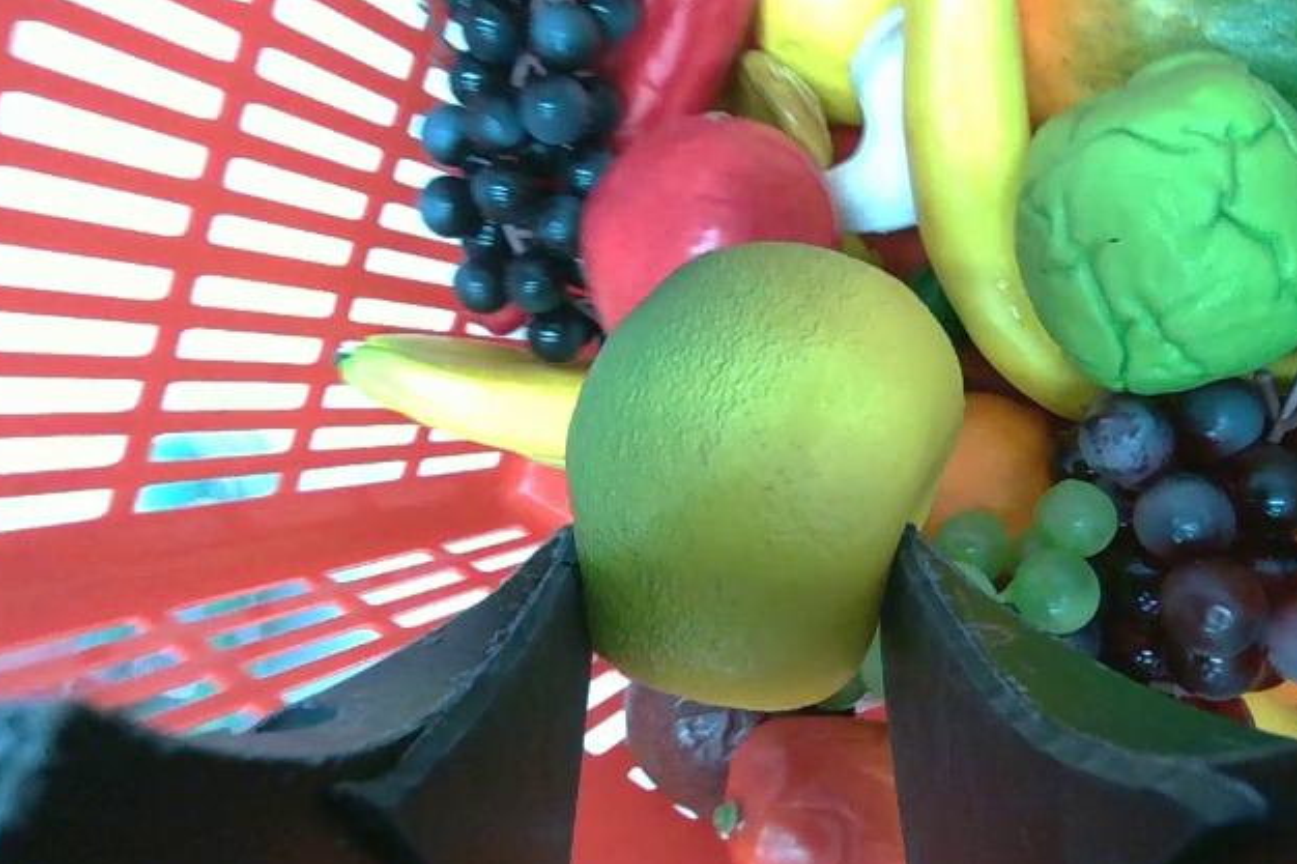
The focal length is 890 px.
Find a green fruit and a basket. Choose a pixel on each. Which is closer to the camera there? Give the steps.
Green fruit: at (761, 432), depth ≈ 11.5 cm
Basket: at (119, 347), depth ≈ 22.5 cm
Comparison: 11.5 < 22.5
Closer to the camera: green fruit
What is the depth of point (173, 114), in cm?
21.3
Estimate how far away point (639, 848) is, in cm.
20.9
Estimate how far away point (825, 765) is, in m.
0.187
